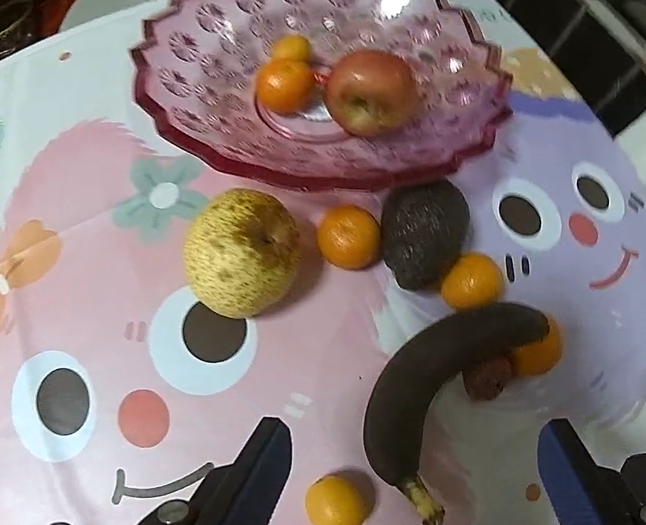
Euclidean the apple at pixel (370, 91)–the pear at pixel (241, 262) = 15.1 cm
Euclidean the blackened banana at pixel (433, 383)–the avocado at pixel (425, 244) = 7.9 cm
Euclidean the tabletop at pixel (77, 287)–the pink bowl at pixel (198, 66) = 18.1 cm
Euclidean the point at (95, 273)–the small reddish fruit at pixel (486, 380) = 25.9 cm
